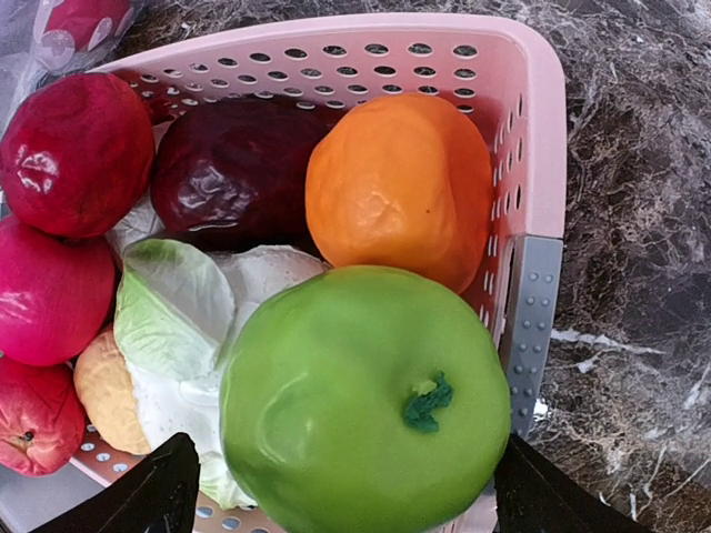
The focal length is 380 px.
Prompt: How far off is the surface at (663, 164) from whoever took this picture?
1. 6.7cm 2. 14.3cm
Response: 2. 14.3cm

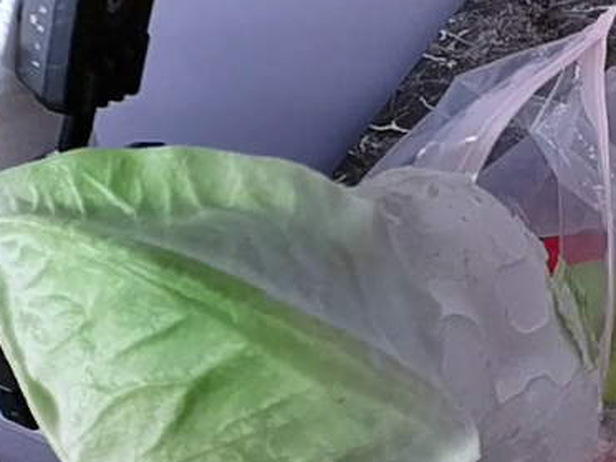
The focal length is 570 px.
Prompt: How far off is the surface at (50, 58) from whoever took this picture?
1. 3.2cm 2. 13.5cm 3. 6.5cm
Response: 2. 13.5cm

